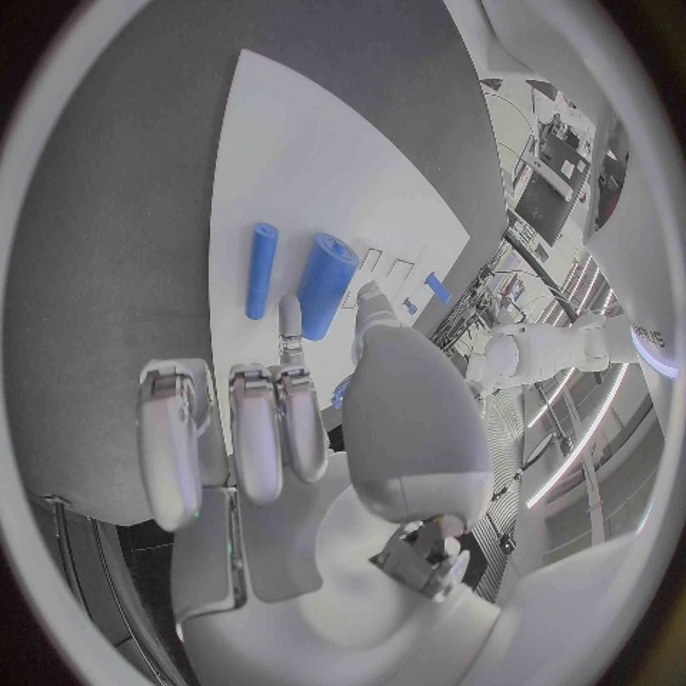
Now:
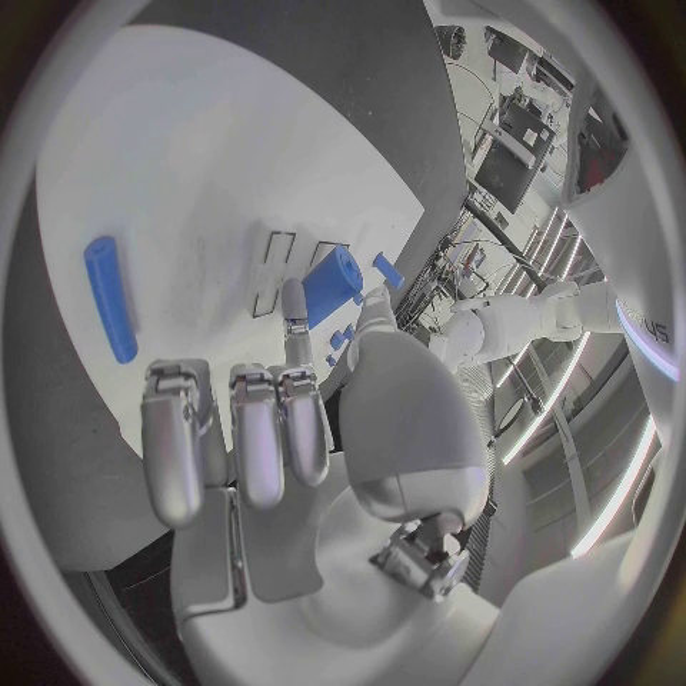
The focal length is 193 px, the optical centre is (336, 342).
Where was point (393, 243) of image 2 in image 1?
[442, 265]
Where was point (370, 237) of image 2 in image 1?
[426, 259]
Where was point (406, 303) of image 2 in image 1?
[445, 326]
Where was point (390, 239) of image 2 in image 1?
[440, 261]
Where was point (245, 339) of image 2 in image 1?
[328, 322]
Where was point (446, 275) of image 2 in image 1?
[484, 303]
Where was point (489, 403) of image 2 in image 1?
[519, 442]
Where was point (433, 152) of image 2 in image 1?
[478, 190]
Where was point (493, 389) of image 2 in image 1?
[524, 428]
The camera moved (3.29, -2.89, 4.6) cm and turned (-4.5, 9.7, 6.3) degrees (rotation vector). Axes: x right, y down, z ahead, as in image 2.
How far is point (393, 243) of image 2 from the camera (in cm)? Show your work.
Match in image 1: (442, 265)
Lens distortion: too large to triangulate
Depth by eye ≈ 26.0 cm
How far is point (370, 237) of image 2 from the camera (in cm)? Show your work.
Match in image 1: (426, 259)
Lens distortion: too large to triangulate
Depth by eye ≈ 20.6 cm
